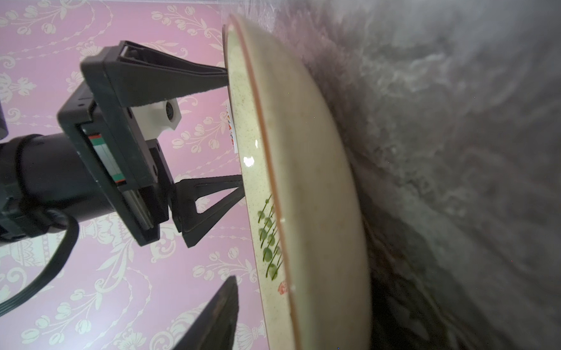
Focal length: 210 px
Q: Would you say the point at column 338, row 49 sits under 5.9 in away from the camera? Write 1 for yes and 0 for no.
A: 1
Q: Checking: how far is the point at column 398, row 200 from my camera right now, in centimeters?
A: 6 cm
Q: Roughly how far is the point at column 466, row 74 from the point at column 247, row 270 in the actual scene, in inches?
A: 20 in
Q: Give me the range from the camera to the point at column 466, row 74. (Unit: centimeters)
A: 4 cm
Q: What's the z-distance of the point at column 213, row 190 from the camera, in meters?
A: 0.23 m
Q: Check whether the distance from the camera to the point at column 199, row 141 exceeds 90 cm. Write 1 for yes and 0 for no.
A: 0
